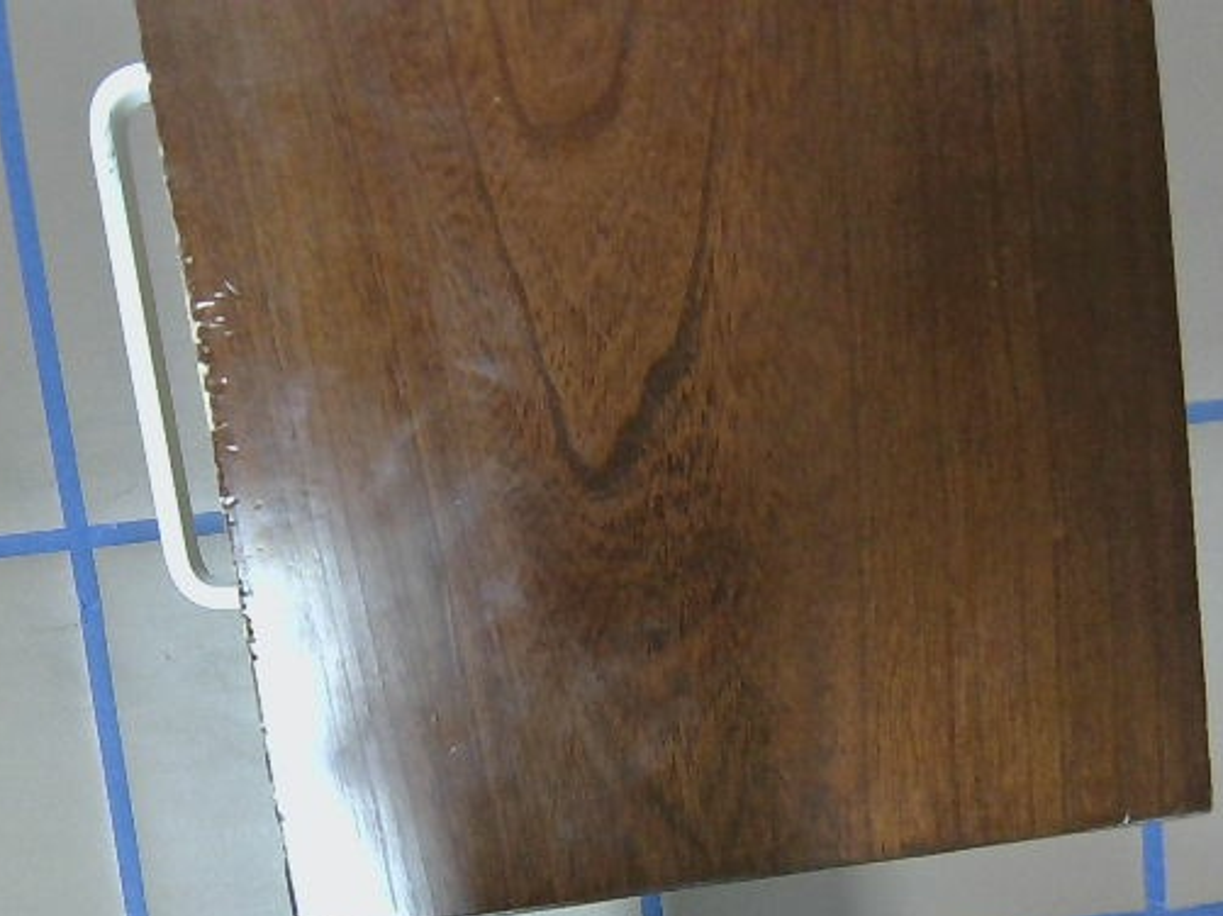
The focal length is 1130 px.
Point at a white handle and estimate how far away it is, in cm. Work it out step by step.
Location: (125, 91)
Endpoints: (112, 75), (204, 605)
Span in pixels = sqrt((204 - 112)**2 + (605 - 75)**2) = 538 px
Real span ~ 16.2 cm
Distance from the camera = focal length * real span / span in pixels = 1130 * 16.2 / 538 = 34.0 cm
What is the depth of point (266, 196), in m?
0.289
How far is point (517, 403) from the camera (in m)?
0.297
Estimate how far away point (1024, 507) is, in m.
0.304
